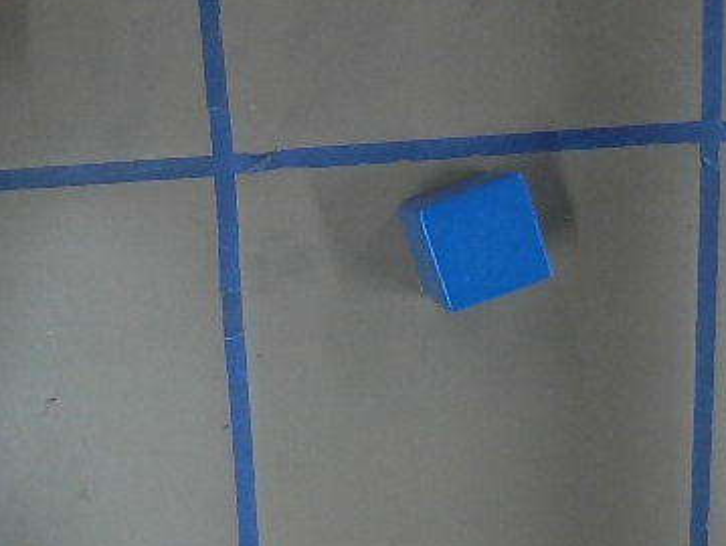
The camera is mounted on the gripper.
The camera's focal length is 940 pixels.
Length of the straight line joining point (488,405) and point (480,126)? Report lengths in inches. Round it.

Roughly 5 in in a straight line.

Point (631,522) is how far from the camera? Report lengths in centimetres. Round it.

50 cm from the camera.

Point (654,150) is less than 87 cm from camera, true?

Yes.

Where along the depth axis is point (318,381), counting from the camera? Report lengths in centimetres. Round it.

Estimated at 47 cm.

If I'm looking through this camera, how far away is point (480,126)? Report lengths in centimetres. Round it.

About 47 cm from the camera.

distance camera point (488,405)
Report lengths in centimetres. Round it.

Close to 48 cm.

